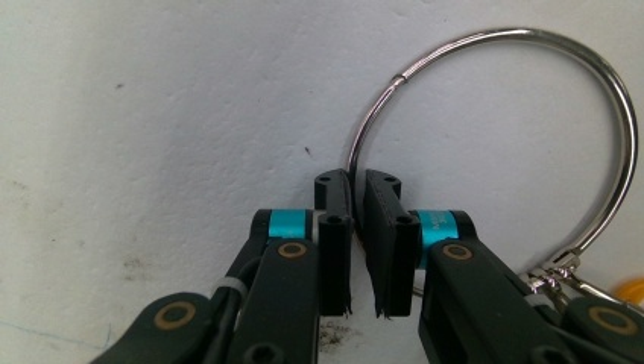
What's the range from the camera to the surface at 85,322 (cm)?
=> approx. 12.9cm
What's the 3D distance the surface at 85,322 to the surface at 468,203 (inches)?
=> approx. 5.9in
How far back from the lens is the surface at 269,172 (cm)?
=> approx. 10.7cm
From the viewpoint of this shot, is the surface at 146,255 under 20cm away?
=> yep
